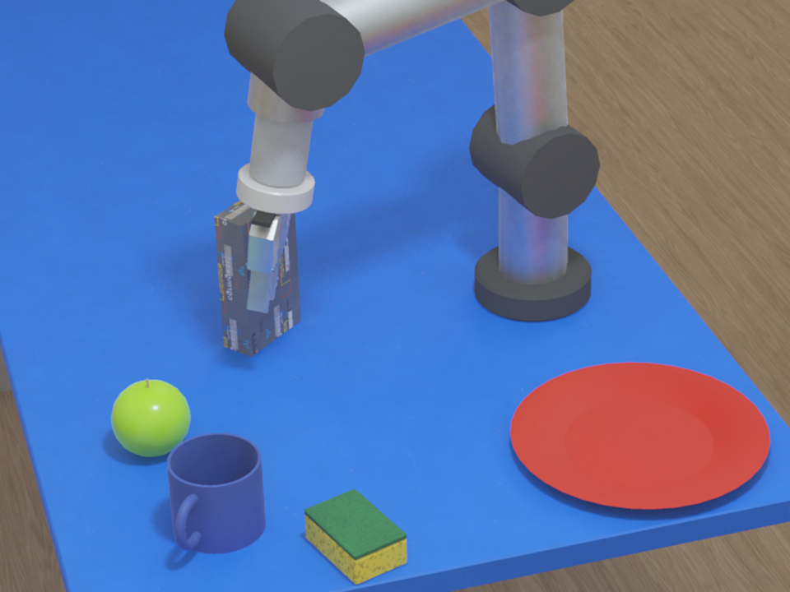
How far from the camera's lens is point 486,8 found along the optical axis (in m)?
5.16

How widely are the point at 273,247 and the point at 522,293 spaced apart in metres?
0.34

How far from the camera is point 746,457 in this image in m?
2.23

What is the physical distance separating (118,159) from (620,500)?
97.7 cm

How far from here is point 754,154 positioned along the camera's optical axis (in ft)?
14.76

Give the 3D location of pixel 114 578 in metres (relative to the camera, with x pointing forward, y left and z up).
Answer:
(2.109, 0.268, -0.270)

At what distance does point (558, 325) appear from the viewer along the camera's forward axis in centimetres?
248.4

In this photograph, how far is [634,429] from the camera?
2.30 meters

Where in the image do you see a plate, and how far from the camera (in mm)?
[639,435], 2286 mm

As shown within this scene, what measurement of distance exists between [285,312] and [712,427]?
50.1 cm

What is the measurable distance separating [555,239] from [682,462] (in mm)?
346

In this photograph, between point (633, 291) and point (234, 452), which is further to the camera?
point (633, 291)

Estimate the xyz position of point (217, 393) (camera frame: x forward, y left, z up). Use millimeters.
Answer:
(2381, 191, -105)

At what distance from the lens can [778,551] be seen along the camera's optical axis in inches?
132.66

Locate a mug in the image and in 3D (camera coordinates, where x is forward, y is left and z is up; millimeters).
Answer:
[216, 506], at (2109, 170, -202)

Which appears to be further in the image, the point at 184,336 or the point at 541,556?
the point at 184,336

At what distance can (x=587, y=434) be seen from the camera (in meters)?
2.29

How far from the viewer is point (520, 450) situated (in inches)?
88.49
